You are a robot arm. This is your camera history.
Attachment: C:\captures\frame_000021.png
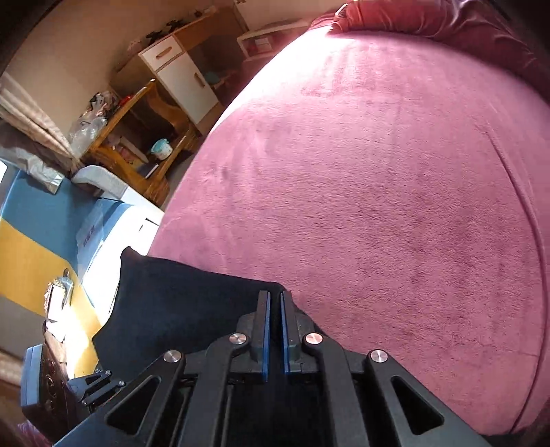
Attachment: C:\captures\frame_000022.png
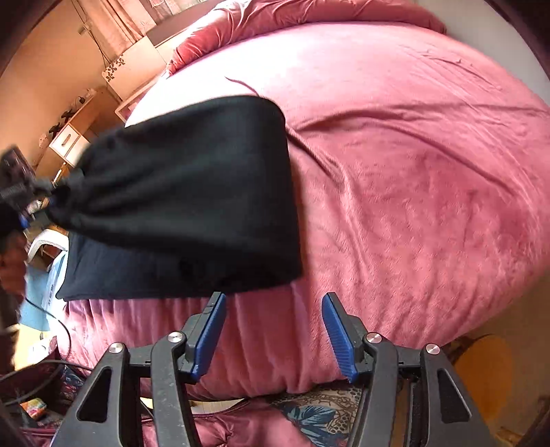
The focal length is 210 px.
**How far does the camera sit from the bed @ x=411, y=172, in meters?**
0.166 m.

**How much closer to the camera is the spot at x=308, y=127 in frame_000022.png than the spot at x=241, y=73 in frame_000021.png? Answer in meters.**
1.115 m.

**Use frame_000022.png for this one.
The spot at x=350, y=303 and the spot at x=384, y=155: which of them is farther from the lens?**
The spot at x=384, y=155.

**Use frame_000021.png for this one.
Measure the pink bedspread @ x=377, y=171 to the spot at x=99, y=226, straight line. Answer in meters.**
0.958 m.

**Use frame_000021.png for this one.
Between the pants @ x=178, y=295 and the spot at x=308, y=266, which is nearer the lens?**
The spot at x=308, y=266.

